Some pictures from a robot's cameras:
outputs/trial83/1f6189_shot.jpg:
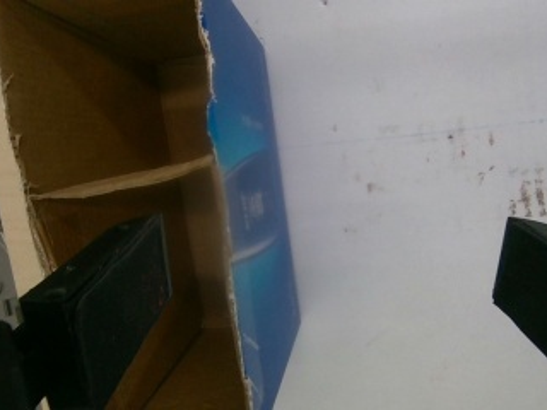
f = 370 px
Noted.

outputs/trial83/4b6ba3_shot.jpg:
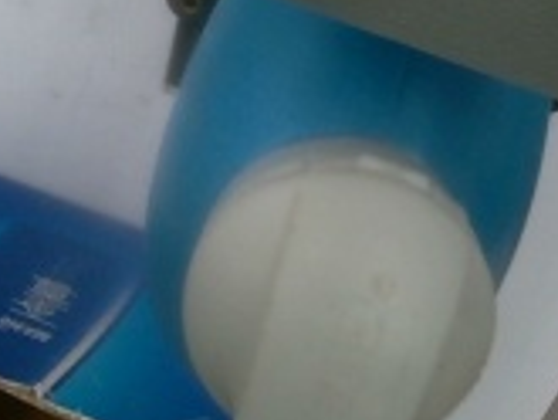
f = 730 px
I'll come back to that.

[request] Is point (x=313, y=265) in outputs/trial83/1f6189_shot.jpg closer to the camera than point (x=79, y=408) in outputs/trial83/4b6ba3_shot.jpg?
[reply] No.
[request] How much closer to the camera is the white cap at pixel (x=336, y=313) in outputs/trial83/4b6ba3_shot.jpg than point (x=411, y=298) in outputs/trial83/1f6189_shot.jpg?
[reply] 10.2 in.
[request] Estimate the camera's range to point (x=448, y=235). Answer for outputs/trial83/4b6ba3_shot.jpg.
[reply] 2.6 in.
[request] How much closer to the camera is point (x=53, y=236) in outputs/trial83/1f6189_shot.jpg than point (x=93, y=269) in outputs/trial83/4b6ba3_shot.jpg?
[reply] 5.1 in.
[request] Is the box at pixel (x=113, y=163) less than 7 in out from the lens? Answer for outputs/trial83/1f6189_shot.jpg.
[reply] No.
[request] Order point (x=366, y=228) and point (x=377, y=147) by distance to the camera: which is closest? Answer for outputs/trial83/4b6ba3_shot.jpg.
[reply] Point (x=366, y=228).
